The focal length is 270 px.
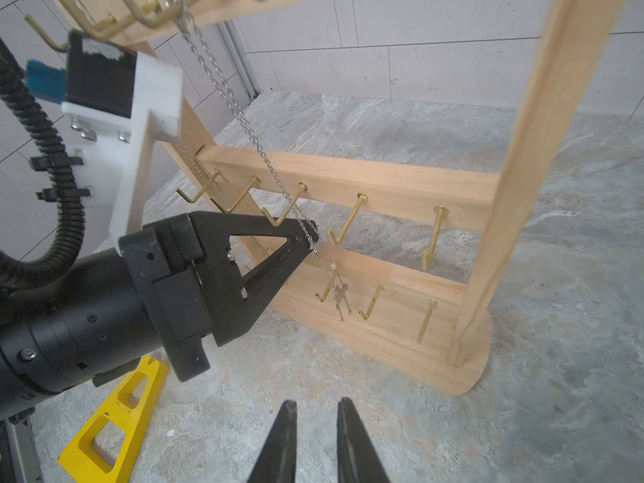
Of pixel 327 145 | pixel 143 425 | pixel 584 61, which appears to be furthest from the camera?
pixel 327 145

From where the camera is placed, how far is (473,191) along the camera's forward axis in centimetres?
11.1

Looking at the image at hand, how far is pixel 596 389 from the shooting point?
20.9cm

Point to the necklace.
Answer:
(252, 134)

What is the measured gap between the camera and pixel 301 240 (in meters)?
0.186

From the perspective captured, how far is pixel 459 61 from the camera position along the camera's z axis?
42.9 cm

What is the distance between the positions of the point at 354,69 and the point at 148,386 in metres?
0.589

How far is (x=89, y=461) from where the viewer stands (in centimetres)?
27.8

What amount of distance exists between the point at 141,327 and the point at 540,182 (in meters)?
0.171

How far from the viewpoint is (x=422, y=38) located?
43.9 centimetres

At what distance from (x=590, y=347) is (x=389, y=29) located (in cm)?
47.6

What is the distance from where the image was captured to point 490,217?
0.359 feet

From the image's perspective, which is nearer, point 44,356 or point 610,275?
point 44,356

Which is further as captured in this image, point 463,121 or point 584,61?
point 463,121

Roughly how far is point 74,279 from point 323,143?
434 millimetres

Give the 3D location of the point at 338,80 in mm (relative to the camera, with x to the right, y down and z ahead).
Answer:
(32, -310, 581)

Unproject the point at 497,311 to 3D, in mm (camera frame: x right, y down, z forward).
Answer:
(167, 63, 260)

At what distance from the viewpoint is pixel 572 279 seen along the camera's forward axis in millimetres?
256
